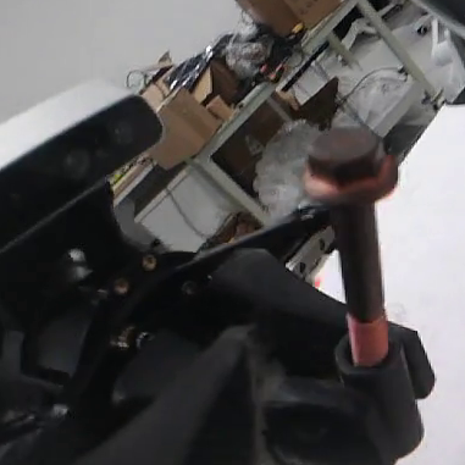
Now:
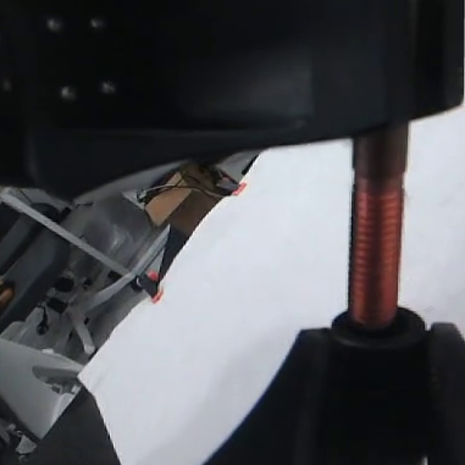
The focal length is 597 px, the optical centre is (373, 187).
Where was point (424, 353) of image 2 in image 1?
on the gripper
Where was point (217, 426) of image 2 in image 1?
out of view
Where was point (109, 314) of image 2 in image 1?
hidden
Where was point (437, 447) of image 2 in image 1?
on the gripper
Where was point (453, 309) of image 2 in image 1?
out of view
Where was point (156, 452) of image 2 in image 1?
out of view
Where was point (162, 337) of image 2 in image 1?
hidden
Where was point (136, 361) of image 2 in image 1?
hidden
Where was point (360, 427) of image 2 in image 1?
moved
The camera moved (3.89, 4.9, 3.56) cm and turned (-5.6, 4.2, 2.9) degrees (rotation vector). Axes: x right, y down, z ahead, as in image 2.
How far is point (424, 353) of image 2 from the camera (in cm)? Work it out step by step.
In image 1: it moves with the camera, so can't triangulate
Estimated depth ≈ 10.3 cm
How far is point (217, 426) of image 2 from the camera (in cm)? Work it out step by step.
In image 1: out of view, so can't triangulate
Estimated depth ≈ 46.1 cm
